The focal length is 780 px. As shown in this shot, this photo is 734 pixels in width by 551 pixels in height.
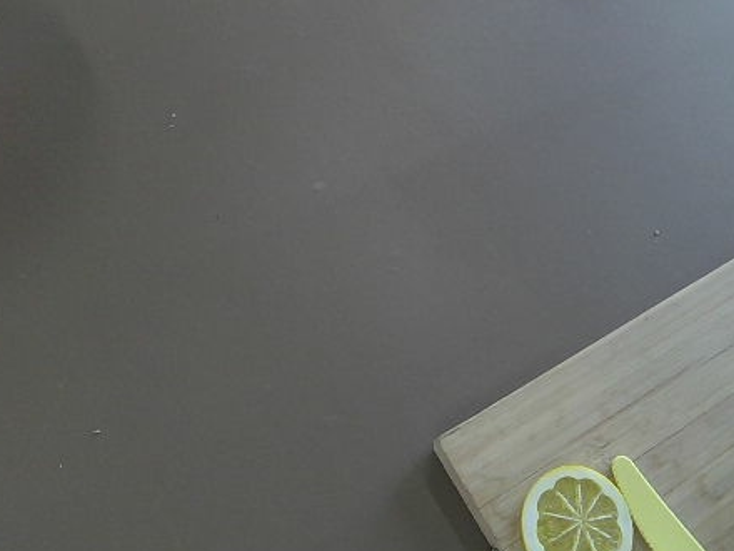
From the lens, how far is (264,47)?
1.607ft

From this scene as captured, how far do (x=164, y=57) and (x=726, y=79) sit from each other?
0.37 meters

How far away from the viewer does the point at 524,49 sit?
51.4 cm

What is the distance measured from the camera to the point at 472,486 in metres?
0.38

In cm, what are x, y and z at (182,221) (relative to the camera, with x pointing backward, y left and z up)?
(-44.0, 10.1, 3.0)

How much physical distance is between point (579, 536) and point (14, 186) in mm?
350

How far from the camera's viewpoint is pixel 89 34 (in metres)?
0.48

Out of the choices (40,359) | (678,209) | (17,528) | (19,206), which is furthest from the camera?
(678,209)

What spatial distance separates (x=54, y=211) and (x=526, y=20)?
32.1 centimetres

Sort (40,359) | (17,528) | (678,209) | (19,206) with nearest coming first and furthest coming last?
1. (17,528)
2. (40,359)
3. (19,206)
4. (678,209)

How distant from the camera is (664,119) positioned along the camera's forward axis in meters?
0.51

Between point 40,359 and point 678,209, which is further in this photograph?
point 678,209

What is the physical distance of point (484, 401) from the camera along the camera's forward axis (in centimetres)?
41.9

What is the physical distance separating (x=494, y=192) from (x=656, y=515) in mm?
205

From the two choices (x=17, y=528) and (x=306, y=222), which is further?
(x=306, y=222)

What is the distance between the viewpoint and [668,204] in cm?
48.0

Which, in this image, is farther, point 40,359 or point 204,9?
point 204,9

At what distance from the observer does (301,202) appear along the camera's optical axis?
45.2 centimetres

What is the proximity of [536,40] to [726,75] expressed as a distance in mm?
138

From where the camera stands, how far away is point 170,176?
45.0 centimetres

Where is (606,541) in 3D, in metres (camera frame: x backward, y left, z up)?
(-0.376, -0.119, -0.132)

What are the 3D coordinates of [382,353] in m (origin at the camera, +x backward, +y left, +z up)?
(-0.423, -0.009, -0.042)

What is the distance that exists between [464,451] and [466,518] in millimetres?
35
